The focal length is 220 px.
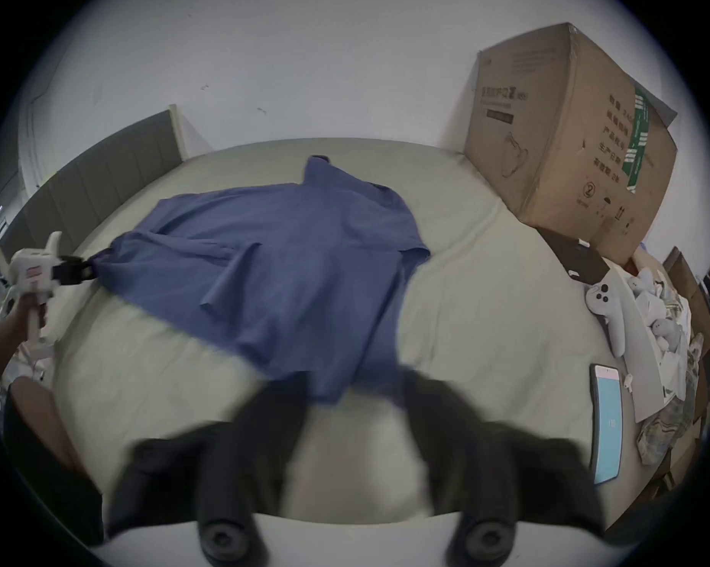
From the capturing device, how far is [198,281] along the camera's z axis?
22.6 centimetres

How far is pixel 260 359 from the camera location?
0.166 m

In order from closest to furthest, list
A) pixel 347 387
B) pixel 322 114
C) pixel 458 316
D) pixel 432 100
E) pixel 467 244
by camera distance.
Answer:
pixel 347 387 → pixel 458 316 → pixel 467 244 → pixel 432 100 → pixel 322 114

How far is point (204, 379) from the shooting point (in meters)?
0.155

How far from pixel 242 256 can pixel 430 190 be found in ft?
1.288

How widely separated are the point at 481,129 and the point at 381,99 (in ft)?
1.378

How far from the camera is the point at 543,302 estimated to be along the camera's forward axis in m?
0.228

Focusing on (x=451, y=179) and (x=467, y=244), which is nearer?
(x=467, y=244)

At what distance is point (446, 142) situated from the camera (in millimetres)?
765

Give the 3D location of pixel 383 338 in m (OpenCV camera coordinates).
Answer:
(0.026, 0.050, 0.190)

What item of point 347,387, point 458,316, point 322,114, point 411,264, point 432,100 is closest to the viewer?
point 347,387

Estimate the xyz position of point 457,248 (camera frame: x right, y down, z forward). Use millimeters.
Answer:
(150, -51, 291)

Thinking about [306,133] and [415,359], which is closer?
[415,359]

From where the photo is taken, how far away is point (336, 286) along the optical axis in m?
0.223

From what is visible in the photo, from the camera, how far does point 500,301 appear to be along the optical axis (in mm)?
228

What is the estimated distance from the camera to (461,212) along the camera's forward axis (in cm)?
36.6

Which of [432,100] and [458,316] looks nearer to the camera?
[458,316]

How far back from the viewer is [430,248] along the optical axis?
28.7cm

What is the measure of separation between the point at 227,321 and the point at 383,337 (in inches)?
6.00

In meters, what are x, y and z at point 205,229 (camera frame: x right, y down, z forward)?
(-0.248, -0.089, 0.299)

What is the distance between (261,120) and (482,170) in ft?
3.243

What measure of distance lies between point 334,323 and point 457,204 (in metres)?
0.355

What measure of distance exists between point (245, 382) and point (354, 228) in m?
0.231
